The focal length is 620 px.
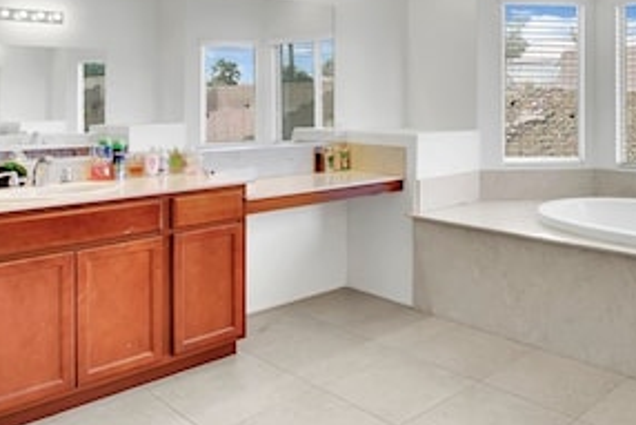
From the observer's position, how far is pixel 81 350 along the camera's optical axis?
294cm

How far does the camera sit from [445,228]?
3603mm

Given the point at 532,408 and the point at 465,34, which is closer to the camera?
the point at 532,408

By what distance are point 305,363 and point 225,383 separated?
1.22 feet

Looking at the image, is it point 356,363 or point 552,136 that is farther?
point 552,136

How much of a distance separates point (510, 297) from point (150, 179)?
1.95 m

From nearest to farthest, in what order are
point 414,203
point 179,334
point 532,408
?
point 532,408 < point 179,334 < point 414,203

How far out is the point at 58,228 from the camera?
281 cm

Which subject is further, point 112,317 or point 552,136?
point 552,136

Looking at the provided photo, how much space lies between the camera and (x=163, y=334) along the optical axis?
3.15 meters

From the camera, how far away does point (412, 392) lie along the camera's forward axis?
2846mm

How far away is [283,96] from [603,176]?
2186mm

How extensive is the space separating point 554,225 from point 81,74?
2497 mm

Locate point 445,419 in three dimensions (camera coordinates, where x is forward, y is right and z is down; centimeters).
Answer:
(258, 54, 83)

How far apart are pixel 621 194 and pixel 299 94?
2.23 m

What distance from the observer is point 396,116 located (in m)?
4.43

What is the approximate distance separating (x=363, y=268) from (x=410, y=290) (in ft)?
1.53

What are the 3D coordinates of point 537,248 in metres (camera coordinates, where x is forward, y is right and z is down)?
(3.09, 1.14, 0.19)

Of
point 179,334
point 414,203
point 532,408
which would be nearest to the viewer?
point 532,408

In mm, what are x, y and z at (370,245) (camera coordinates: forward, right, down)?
(4193, 375, 210)

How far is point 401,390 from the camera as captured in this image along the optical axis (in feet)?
9.44

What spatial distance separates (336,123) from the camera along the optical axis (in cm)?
414

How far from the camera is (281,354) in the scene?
3395mm
